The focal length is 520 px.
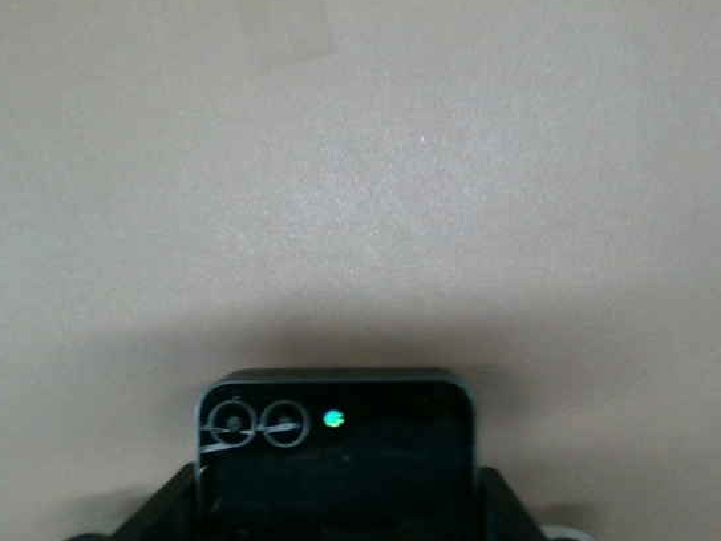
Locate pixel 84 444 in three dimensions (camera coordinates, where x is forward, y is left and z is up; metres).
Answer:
(0.144, 0.078, -0.049)

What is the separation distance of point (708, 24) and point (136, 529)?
0.194m

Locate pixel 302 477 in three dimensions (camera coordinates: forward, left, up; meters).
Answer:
(0.128, 0.015, -0.052)

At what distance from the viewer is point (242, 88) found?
0.471 ft

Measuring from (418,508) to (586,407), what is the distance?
5.4 cm

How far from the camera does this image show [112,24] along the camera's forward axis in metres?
0.145

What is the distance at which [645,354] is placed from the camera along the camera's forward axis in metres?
0.138

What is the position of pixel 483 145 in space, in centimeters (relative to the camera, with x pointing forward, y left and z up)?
(14.1, -3.4, 3.4)

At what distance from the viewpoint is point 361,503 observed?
0.127 meters

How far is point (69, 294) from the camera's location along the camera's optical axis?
14.5cm

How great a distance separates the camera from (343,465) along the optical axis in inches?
5.03

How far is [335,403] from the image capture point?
128 mm

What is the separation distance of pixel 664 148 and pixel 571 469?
9.2 centimetres

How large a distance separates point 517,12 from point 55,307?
15.2cm

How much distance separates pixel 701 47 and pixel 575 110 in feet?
0.127

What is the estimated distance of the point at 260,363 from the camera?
0.470 ft

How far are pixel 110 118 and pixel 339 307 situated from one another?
82mm

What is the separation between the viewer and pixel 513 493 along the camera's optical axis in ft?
0.423
